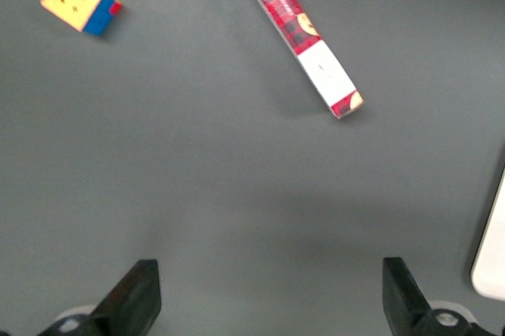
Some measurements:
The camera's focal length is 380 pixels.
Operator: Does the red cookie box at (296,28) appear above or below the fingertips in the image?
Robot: In the image, the red cookie box at (296,28) is above the fingertips.
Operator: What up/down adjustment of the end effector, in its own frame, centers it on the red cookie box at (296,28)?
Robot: Move 13.2cm up.
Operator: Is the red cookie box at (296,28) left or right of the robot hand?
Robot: Right, I think.
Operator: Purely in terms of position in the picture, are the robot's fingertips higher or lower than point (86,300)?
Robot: The robot's fingertips are higher in the picture.
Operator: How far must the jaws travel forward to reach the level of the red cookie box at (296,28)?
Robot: It's 33.6cm.
